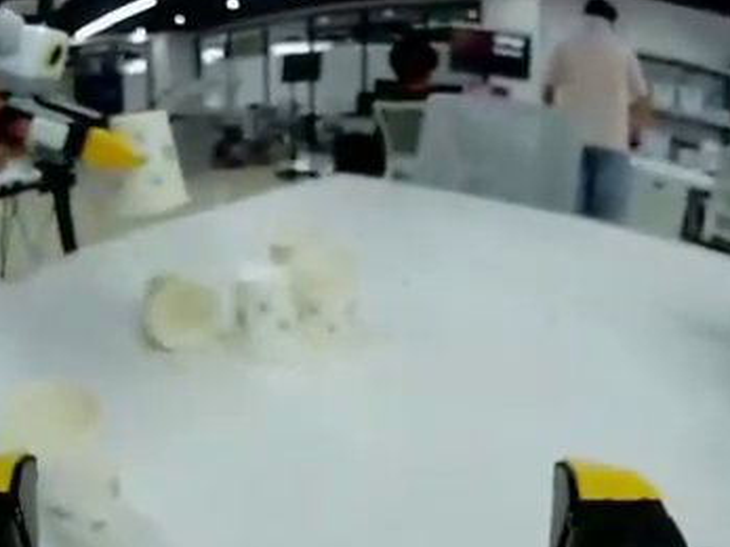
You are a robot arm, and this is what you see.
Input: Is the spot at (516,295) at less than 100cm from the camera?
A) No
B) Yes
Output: B
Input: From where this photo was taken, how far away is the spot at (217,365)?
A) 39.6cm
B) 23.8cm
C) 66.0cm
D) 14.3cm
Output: A
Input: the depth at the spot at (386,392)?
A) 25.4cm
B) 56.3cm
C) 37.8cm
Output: C
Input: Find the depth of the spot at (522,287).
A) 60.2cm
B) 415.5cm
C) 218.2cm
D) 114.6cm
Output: A
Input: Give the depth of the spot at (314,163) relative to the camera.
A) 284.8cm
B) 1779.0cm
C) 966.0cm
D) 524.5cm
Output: D
